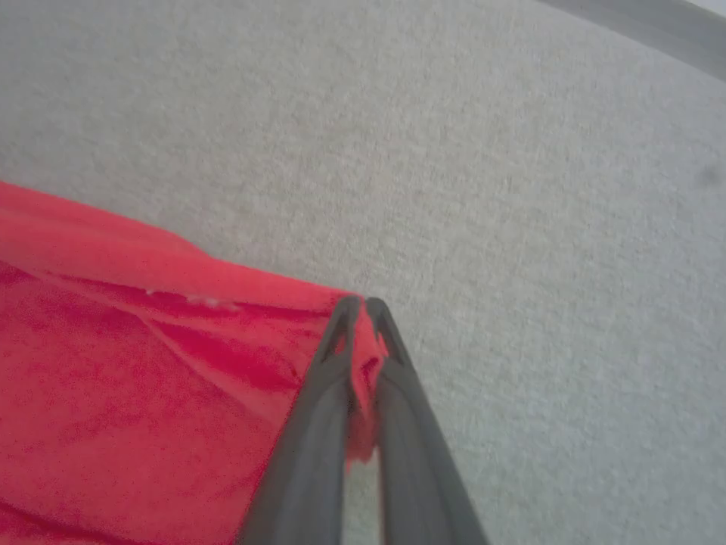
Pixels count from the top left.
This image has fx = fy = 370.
farther item, point (370, 237) vs point (707, 261) ... point (707, 261)
point (54, 522) depth from viewpoint (cm) ... 12.0
point (32, 214) observed depth (cm) ... 14.3
distance from point (32, 214) to point (592, 366) (cm) ... 24.3
depth order point (592, 366) vs point (271, 331) - farther ... point (592, 366)
depth to point (689, 475) (cm) ... 15.8
